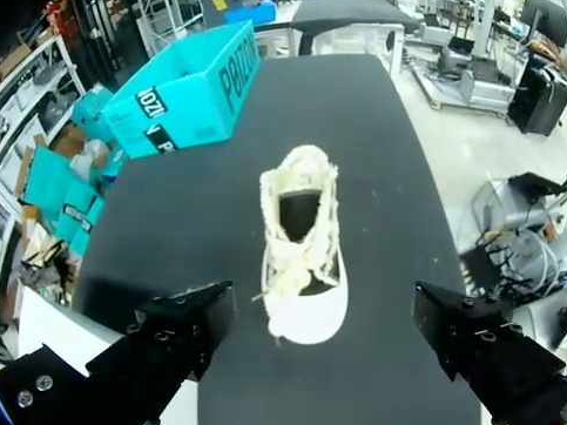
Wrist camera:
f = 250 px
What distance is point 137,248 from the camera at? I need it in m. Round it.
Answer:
0.38 meters, roughly.
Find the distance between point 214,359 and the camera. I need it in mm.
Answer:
Estimated at 265 millimeters.
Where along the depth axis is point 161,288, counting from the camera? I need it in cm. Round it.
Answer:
Point 161,288 sits about 33 centimeters away.
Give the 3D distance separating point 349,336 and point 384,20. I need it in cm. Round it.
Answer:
Best guess: 143 centimeters.
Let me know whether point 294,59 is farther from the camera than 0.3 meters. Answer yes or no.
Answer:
yes
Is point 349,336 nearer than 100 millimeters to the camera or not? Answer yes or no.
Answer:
no
